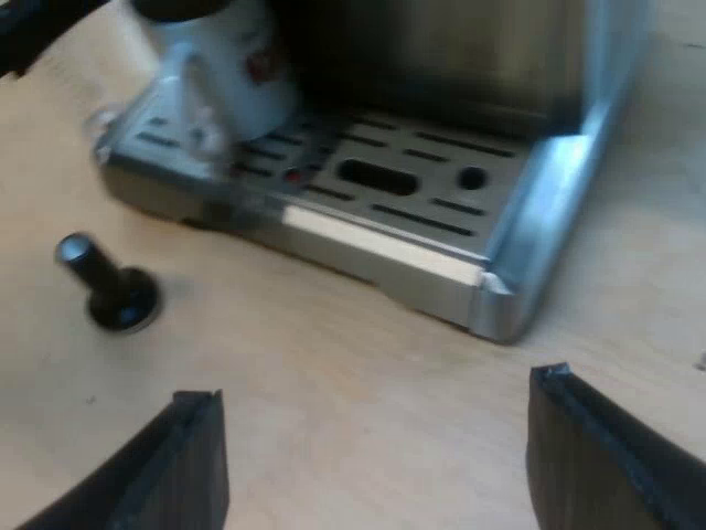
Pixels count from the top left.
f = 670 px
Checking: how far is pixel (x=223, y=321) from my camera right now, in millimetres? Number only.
446
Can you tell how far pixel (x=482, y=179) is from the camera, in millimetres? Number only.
406
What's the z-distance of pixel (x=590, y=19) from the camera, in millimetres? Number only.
355
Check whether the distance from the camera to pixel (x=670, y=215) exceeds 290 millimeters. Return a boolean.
true
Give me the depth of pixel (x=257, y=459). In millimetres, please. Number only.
389
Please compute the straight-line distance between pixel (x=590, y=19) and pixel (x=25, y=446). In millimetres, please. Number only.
410
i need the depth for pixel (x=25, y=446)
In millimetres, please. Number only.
420
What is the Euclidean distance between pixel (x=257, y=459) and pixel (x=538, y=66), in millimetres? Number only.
278
